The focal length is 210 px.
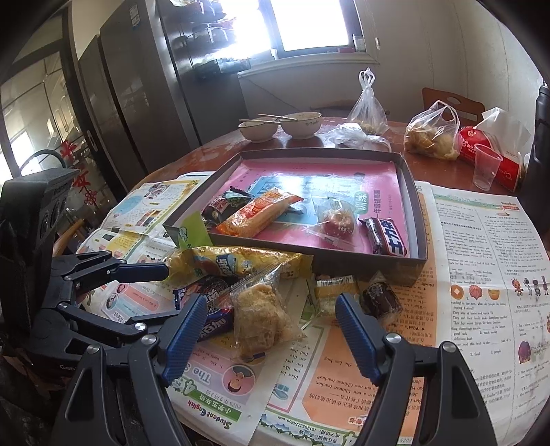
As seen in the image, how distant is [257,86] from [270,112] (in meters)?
0.216

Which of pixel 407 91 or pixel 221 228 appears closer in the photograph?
pixel 221 228

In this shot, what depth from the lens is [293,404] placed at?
0.126 metres

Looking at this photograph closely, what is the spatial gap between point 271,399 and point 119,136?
165.8cm

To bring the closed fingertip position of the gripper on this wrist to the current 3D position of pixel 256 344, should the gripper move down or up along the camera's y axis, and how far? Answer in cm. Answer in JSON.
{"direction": "down", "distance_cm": 4.6}

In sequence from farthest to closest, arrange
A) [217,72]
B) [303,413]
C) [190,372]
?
[217,72], [190,372], [303,413]

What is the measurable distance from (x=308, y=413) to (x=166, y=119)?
1160 millimetres

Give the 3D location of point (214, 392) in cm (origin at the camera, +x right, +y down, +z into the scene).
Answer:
(-5.0, 13.0, 14.1)

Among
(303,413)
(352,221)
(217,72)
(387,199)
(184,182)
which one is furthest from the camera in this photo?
(217,72)

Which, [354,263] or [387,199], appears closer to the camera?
[354,263]

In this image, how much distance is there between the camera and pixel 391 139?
454 mm

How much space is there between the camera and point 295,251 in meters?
0.193

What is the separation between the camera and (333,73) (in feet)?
3.177

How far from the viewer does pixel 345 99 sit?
41.83 inches

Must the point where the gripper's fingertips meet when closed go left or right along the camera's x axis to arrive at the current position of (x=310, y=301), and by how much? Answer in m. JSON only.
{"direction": "right", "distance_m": 0.034}

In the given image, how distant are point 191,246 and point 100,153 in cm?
186.0

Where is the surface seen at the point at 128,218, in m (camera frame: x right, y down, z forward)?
(-0.332, -0.050, 0.401)

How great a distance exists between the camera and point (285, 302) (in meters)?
0.189

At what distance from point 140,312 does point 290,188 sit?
27.4 centimetres

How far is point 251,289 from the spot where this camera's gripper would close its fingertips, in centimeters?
4.3

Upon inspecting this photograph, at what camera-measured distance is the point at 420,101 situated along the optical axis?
841mm

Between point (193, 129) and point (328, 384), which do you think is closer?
point (328, 384)

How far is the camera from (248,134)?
0.536 meters

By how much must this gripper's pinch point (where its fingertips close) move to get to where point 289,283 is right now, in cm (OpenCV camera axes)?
(1.5, 0.6, 7.3)

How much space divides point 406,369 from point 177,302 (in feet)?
0.650

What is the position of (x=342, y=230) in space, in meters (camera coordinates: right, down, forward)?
(0.068, -0.010, 0.200)

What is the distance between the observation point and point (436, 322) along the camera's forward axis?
140mm
